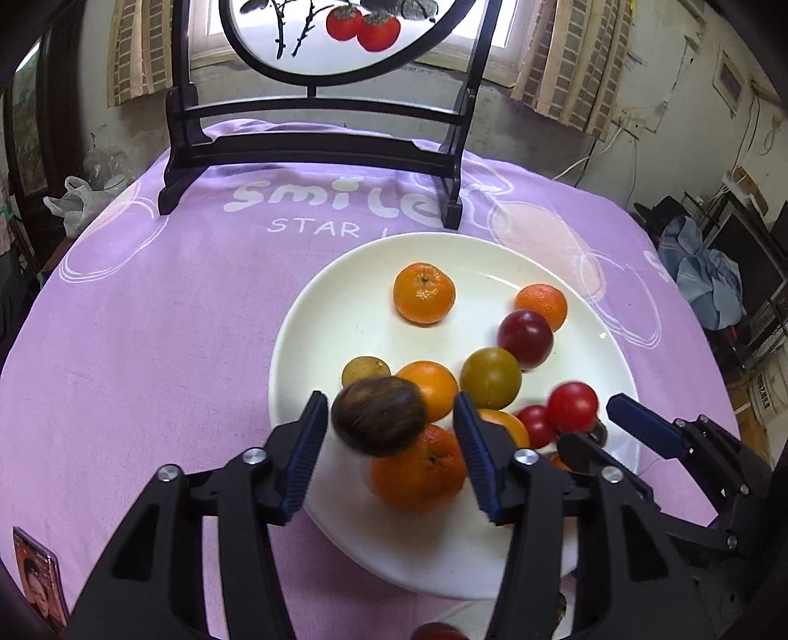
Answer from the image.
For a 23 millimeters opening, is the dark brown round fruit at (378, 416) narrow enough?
no
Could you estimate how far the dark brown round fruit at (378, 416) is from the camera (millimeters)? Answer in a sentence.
The estimated depth of the dark brown round fruit at (378, 416) from the camera is 109 millimeters.
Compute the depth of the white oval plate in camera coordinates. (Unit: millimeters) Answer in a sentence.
The distance between the lens and the white oval plate is 123 millimeters.
